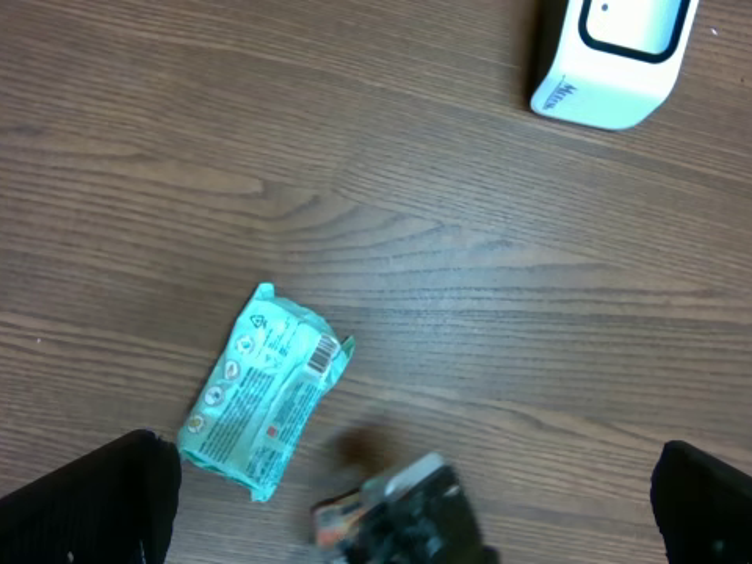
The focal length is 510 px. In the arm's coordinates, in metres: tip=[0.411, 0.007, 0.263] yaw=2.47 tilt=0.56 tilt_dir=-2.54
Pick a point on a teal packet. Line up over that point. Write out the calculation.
Teal packet: at (285, 357)
Where the gripper would land: (340, 360)
Offset right in the image ≈ -0.035 m
Offset up in the image ≈ 0.002 m
Image right, in the arm's axes = (cos(yaw), sin(yaw)) = (cos(2.47), sin(2.47)) = (-0.783, 0.622)
Image up, in the arm's axes = (-sin(yaw), cos(yaw)) = (-0.622, -0.783)
Move = offset right · image right + offset up · image up = -0.035 · (-0.783, 0.622) + 0.002 · (-0.622, -0.783) = (0.026, -0.023) m
Goal = tip + move = (0.411, 0.007) + (0.026, -0.023) = (0.437, -0.016) m
Distance to move = √(0.026² + (-0.023)²) = 0.035 m
Already lined up (within 0.02 m)? 0.035 ≥ 0.02, so no
